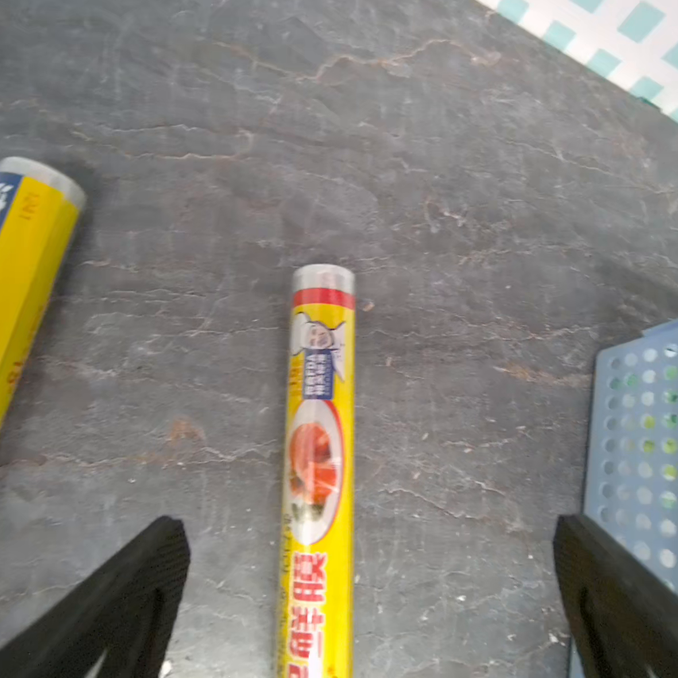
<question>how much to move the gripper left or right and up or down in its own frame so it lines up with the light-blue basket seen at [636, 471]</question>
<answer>Shift 176 mm to the right and 102 mm down.</answer>
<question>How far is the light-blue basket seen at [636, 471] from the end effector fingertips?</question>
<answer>236 mm, roughly.</answer>
